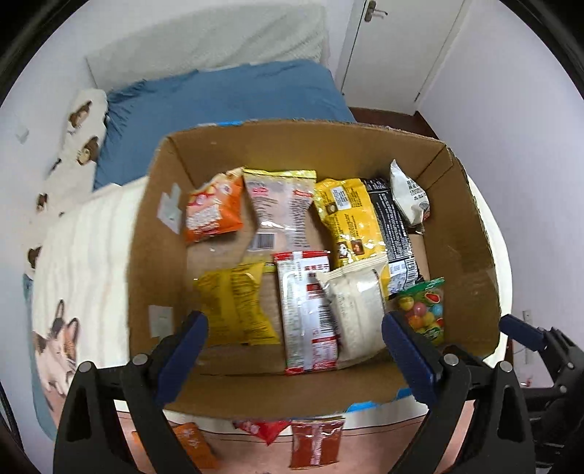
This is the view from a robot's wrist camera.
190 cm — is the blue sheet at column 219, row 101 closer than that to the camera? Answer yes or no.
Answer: yes
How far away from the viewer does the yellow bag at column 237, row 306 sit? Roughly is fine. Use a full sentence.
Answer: Relative to the camera, the yellow bag at column 237, row 306 sits at a depth of 21 cm.
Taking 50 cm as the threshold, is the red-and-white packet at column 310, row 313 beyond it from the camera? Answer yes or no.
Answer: no
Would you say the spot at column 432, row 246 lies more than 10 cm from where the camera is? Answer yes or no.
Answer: yes
